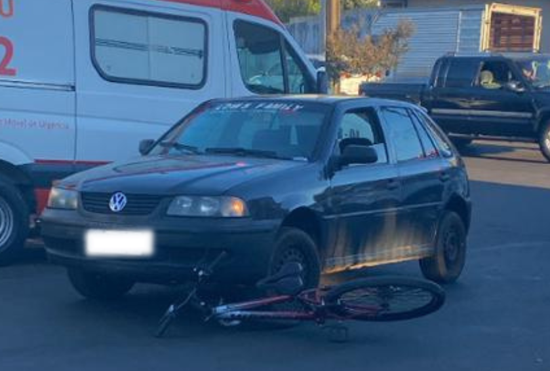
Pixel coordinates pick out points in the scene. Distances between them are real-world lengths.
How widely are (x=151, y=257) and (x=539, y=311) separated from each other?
313 cm

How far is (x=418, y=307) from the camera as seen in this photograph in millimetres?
8297

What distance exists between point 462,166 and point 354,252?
201cm

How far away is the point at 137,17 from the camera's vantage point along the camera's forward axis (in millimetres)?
11970

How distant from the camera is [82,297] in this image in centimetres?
947

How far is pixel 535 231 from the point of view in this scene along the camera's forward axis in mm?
14188

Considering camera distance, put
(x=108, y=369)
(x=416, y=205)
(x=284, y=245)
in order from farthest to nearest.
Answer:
1. (x=416, y=205)
2. (x=284, y=245)
3. (x=108, y=369)

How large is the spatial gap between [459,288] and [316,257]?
82.6 inches

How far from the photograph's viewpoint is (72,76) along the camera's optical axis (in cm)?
1131

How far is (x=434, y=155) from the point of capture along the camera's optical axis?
10736 millimetres

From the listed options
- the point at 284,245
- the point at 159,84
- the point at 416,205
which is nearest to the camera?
the point at 284,245

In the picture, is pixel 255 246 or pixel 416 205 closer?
pixel 255 246

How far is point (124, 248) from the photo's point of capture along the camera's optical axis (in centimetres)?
827

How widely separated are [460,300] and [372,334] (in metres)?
1.72

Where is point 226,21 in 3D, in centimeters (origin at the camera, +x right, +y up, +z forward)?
(-48, 161, 1276)

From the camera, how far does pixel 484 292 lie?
410 inches

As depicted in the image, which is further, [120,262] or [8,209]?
[8,209]

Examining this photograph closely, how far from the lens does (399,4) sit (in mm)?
40333

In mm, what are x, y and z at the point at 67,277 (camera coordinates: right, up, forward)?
(-1640, -732, 10242)

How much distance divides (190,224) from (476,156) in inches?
659

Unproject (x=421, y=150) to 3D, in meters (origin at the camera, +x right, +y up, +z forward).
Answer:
(1.19, 0.29, 10.58)

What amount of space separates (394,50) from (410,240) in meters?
22.4

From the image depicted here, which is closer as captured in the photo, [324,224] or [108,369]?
[108,369]
